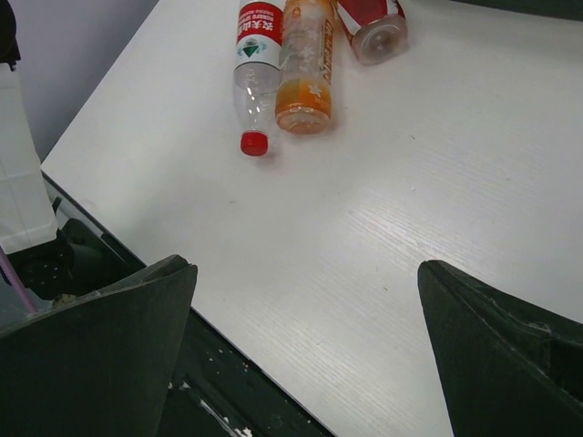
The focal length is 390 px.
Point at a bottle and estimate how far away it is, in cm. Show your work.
Pixel: (304, 104)
Opposite edges: (282, 66), (332, 67)
Apparent size = √((332 - 282)² + (67 - 66)²) = 50 px
True size ≈ 5.8 cm
Depth = focal length × true size / apparent size = 390 × 5.8 / 50 = 45.2 cm
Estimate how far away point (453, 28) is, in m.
0.457
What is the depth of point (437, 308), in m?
0.128
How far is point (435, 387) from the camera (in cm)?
36.1
